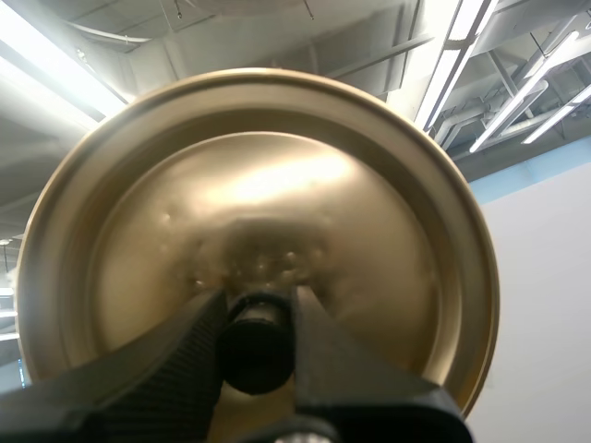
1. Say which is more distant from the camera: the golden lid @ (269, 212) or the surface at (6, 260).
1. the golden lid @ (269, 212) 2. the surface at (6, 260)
2
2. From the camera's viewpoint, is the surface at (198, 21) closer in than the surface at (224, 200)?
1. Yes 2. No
2
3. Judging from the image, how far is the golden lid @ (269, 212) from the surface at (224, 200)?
0.02m
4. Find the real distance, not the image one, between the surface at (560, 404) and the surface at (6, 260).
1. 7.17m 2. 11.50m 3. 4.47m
3
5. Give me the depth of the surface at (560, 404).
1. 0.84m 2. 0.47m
2
